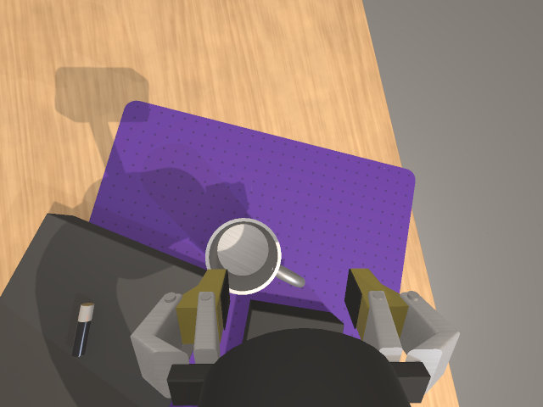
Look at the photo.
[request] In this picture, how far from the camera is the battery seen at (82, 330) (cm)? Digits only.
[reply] 23.1
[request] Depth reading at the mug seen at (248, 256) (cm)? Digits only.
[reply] 30.1
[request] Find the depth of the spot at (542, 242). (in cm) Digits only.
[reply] 107.2
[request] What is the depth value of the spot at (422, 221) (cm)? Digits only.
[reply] 102.0
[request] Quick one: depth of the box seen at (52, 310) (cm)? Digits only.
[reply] 23.8
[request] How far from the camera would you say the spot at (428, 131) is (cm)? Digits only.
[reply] 106.7
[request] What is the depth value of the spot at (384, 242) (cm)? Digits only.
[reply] 32.6
